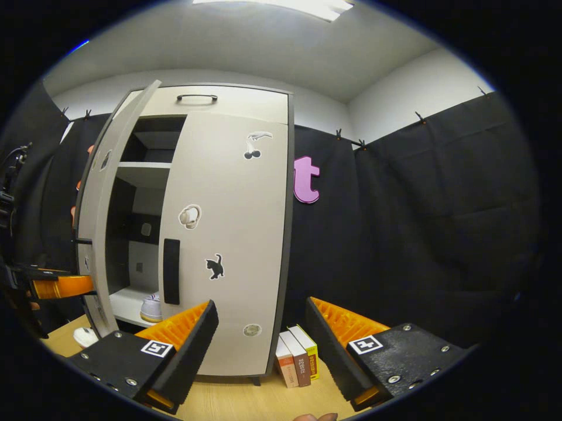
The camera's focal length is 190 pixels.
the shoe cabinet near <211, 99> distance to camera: 42.4 cm
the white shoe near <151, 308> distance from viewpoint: 34.4 cm
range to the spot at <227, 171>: 35.1 cm
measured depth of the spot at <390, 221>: 81.1 cm
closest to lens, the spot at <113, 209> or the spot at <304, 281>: The spot at <113, 209>
